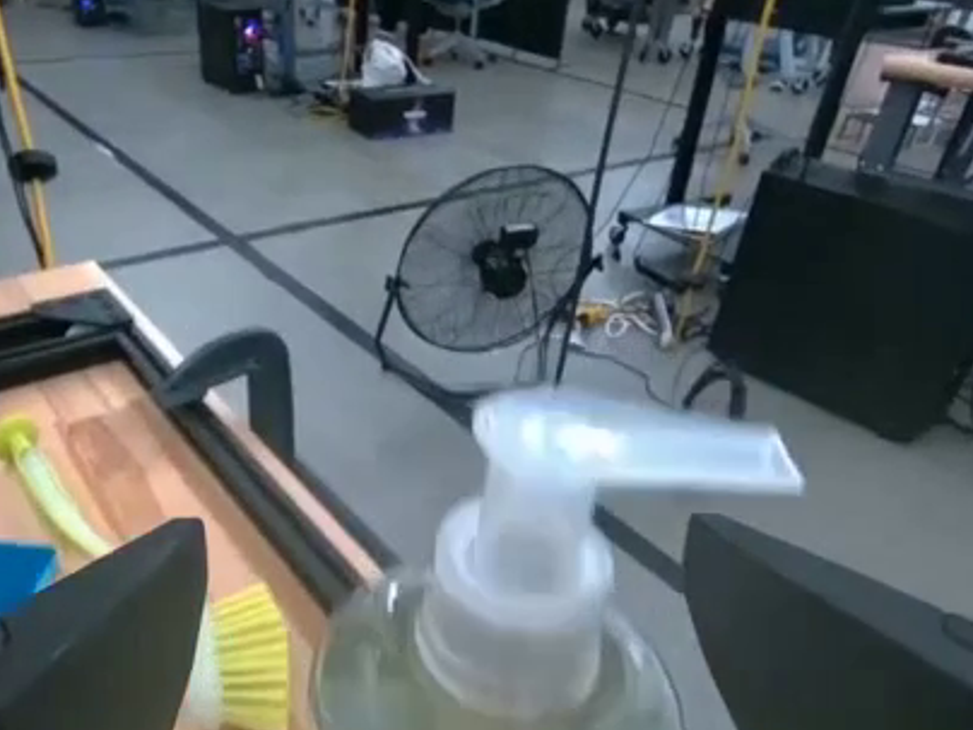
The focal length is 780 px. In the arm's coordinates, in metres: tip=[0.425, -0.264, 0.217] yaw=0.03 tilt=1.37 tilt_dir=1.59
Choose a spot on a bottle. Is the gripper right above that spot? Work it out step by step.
Bottle: at (497, 714)
Where the gripper would land: (445, 591)
Gap right in the image ~ 0.010 m
Gap up in the image ~ -0.006 m
Image right, in the arm's axes = (cos(yaw), sin(yaw)) = (cos(0.03), sin(0.03)) = (1.000, 0.030)
Image up, in the arm's axes = (-sin(yaw), cos(yaw)) = (-0.030, 1.000)
Move = gap right * image right + gap up * image up = 0.010 * (1.000, 0.030) + (-0.006) * (-0.030, 1.000) = (0.010, -0.006) m
Goal = tip + move = (0.425, -0.264) + (0.010, -0.006) = (0.435, -0.270) m
Length of the move = sqrt(0.010**2 + (-0.006)**2) = 0.012 m
Lined up (within 0.02 m)? 0.012 < 0.02, so yes
